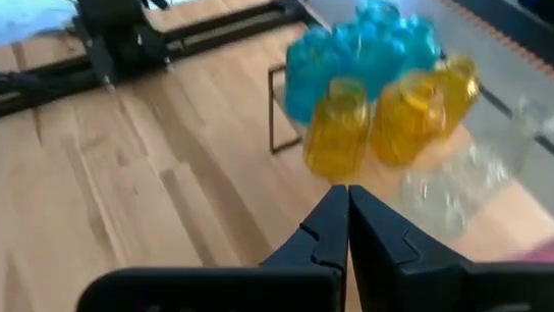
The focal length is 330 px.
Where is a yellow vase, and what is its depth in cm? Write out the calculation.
Pixel: (337, 132)
Edge pixels: (312, 118), (367, 138)
Size in the image = sqrt((367 - 312)^2 + (138 - 118)^2) = 59 px
True size: about 5.7 cm
Depth = focal length * true size / size in the image = 330 * 5.7 / 59 = 31.9 cm
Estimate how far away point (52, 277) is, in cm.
40.5
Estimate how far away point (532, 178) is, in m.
1.62
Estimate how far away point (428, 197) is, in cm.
28.1
